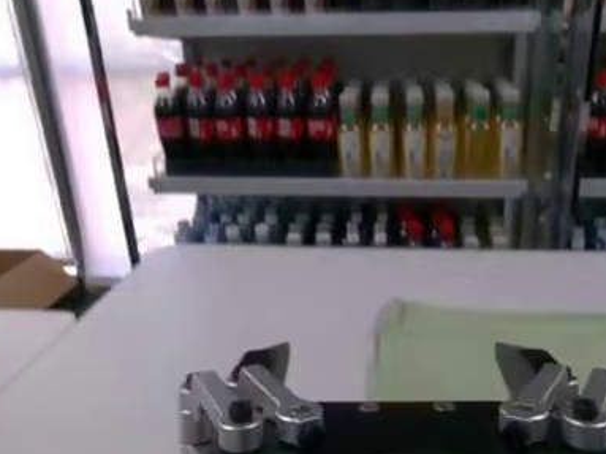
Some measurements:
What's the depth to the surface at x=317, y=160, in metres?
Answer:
1.230 metres
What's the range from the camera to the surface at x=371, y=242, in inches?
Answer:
50.4 inches
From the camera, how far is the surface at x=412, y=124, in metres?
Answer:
1.154 metres
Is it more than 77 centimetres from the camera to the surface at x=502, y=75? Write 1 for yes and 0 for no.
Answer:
1
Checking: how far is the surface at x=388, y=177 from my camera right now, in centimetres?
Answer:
119.8 centimetres
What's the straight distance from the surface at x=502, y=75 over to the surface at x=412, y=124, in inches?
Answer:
16.2 inches
